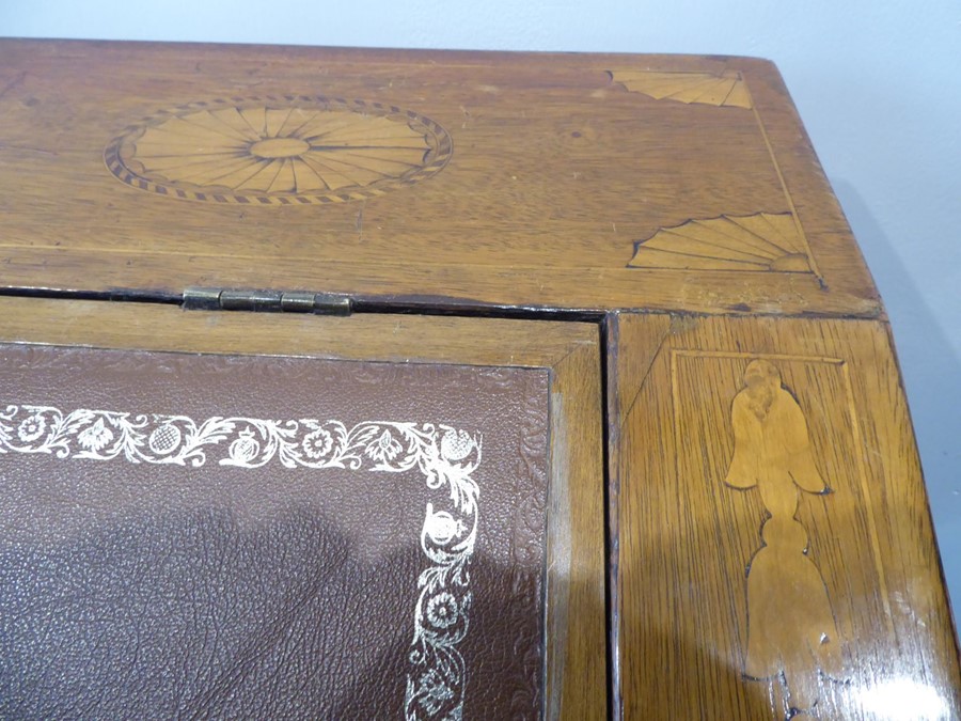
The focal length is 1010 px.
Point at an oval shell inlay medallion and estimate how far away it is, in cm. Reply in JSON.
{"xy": [278, 150], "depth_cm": 36.4}
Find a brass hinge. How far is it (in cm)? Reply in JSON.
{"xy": [266, 300], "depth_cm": 30.0}
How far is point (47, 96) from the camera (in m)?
0.386
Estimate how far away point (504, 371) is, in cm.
28.7
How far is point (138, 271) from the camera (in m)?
0.309
